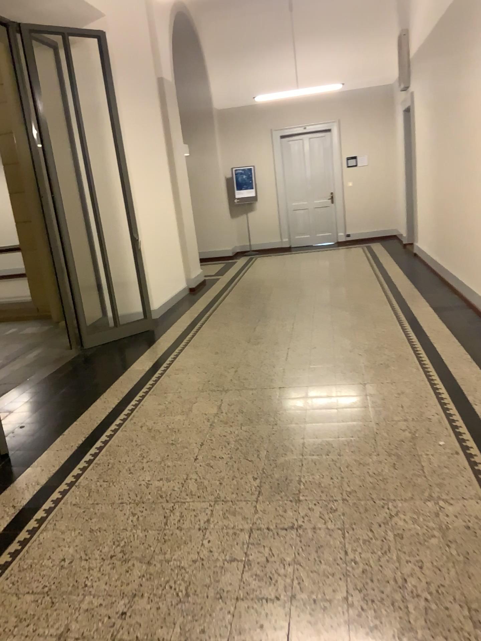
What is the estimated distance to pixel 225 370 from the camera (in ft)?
14.1

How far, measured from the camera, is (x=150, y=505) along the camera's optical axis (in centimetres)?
260

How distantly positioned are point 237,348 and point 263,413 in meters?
1.39

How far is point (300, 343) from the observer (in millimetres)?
4777

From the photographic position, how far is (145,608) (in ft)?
6.42

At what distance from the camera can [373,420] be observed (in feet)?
10.5

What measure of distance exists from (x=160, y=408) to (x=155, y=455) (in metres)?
0.69

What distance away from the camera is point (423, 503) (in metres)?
2.37

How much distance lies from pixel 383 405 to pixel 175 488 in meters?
1.44

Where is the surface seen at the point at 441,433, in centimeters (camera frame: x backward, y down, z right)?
(-295, 66, 111)

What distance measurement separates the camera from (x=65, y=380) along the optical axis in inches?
179

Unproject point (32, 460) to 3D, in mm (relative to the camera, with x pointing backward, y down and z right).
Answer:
(-3203, 882, -1238)

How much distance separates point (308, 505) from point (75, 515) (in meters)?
1.13

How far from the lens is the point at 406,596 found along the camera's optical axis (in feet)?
6.15

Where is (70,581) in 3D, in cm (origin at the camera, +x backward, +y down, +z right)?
(-216, 108, -68)

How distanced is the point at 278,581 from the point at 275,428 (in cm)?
126

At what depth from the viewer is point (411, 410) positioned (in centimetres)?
327

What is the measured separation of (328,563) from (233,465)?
0.89 meters

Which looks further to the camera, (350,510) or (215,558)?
(350,510)
